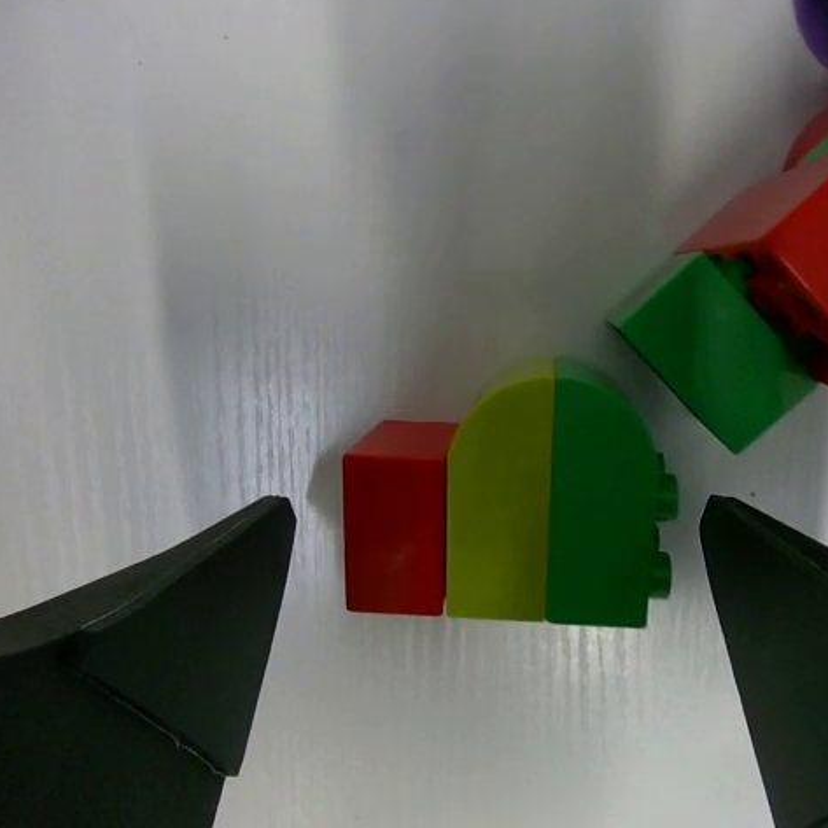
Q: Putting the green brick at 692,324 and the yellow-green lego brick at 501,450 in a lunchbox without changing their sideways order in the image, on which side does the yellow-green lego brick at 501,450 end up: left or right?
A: Left.
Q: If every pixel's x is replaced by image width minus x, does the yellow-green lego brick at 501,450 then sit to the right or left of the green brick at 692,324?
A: Right.
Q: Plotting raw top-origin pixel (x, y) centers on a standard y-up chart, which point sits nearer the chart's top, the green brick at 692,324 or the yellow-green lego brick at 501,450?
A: The yellow-green lego brick.
